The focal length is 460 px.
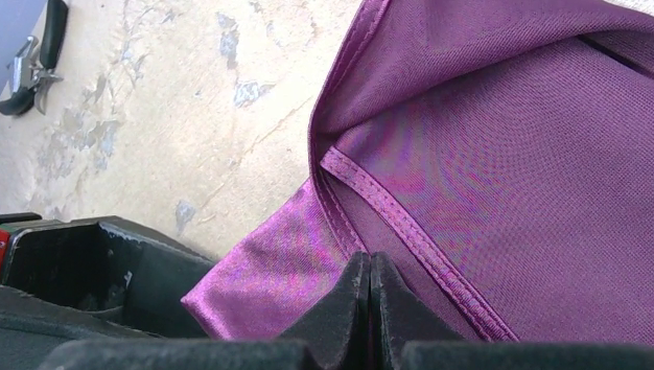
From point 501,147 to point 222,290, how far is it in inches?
4.64

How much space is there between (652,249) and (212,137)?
0.20 meters

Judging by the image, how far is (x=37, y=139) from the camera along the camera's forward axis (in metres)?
0.40

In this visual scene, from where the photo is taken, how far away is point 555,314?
115 millimetres

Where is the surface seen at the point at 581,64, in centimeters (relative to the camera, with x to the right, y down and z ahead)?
(6.9, -3.3, 11.9)

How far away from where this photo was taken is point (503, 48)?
0.13 metres

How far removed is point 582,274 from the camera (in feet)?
0.37

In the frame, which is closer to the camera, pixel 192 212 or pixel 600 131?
pixel 600 131

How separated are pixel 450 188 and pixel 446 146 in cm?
1.4

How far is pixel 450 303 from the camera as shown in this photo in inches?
5.25

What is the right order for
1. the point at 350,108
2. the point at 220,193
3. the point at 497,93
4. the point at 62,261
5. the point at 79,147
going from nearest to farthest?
the point at 497,93 < the point at 350,108 < the point at 62,261 < the point at 220,193 < the point at 79,147

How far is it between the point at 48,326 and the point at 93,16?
0.33m

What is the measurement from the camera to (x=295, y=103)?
7.94 inches

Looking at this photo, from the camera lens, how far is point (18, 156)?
41.4 centimetres

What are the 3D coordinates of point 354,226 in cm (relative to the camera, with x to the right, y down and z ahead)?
(1.0, 1.5, 15.9)

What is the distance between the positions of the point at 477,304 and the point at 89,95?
0.32m

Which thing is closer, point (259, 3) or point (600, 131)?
point (600, 131)

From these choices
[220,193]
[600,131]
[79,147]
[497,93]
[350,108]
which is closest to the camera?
[600,131]

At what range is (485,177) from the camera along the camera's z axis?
13.4 cm

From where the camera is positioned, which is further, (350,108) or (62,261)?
(62,261)

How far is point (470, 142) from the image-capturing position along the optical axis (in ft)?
0.46

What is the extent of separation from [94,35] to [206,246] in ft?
0.76

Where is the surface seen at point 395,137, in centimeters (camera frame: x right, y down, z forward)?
(2.4, -1.6, 15.6)
